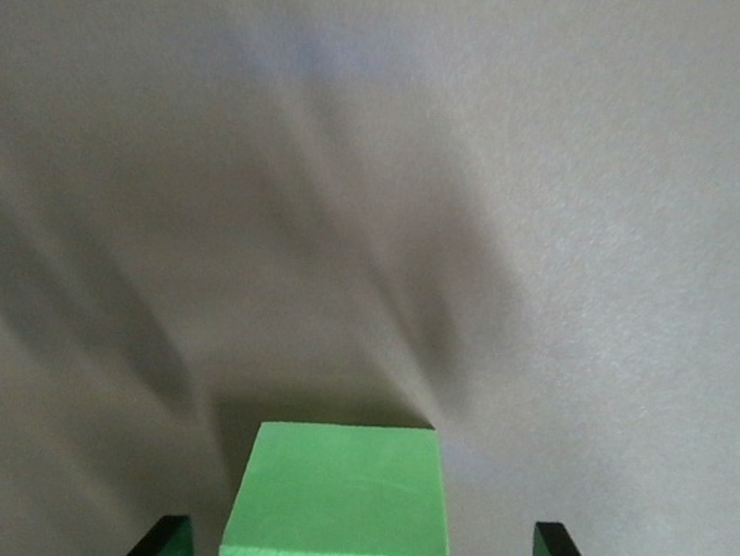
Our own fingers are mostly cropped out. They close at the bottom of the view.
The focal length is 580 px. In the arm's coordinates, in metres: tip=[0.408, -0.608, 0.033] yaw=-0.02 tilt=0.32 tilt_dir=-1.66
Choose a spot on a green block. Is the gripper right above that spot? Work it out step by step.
Green block: at (334, 549)
Spot straight below the gripper: (364, 549)
Error right in the image ≈ -0.004 m
Error up in the image ≈ 0.020 m
Image right, in the arm's axes = (cos(yaw), sin(yaw)) = (cos(-0.02), sin(-0.02)) = (1.000, -0.020)
Image up, in the arm's axes = (-sin(yaw), cos(yaw)) = (0.020, 1.000)
Move = error right × image right + error up × image up = -0.004 × (1.000, -0.020) + 0.020 × (0.020, 1.000) = (-0.004, 0.020) m
Target = tip + move = (0.408, -0.608) + (-0.004, 0.020) = (0.404, -0.588) m
Distance to move = √((-0.004)² + 0.020²) = 0.02040 m
Lined up (within 0.02 m)? 0.02040 ≥ 0.02, so no
